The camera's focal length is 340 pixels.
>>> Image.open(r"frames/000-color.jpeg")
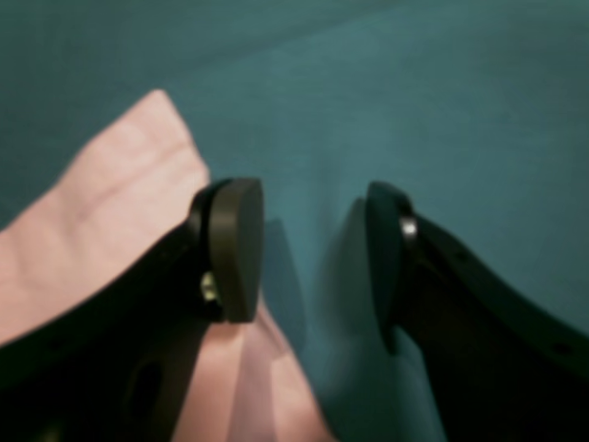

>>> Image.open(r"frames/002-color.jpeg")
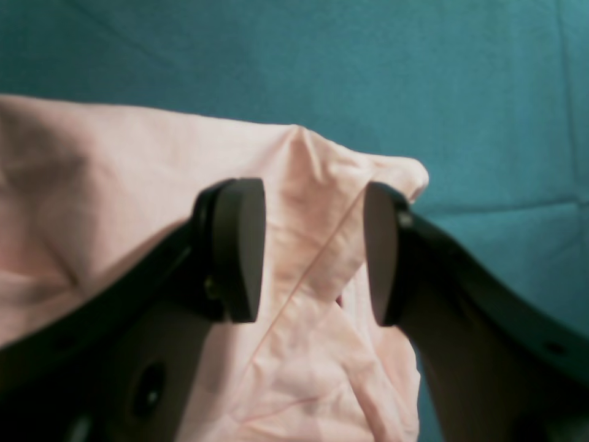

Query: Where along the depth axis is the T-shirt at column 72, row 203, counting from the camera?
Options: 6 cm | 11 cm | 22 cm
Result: 11 cm
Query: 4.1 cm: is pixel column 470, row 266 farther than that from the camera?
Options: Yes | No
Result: Yes
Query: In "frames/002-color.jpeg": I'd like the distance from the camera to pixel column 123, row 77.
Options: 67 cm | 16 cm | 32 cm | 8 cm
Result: 16 cm
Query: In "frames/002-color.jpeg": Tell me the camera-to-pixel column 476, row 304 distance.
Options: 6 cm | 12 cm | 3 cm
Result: 6 cm
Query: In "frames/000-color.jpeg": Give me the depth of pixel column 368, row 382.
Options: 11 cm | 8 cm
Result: 11 cm
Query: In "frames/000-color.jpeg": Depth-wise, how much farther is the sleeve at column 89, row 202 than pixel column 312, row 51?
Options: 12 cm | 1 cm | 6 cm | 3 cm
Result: 3 cm
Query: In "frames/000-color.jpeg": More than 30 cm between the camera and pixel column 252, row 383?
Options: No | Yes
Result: No
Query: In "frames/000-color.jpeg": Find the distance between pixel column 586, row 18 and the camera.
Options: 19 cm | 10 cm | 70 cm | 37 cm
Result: 10 cm
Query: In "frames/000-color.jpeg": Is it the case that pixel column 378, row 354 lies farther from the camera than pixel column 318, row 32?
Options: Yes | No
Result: No
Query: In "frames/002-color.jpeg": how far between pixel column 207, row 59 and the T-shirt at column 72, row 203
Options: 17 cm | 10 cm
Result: 10 cm
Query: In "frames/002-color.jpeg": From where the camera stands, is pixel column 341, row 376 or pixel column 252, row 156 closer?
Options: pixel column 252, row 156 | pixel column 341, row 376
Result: pixel column 252, row 156
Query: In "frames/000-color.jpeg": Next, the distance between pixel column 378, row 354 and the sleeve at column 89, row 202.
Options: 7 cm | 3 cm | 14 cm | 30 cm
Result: 14 cm
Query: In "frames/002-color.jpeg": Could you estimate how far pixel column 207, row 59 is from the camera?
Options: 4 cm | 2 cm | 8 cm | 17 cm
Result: 17 cm
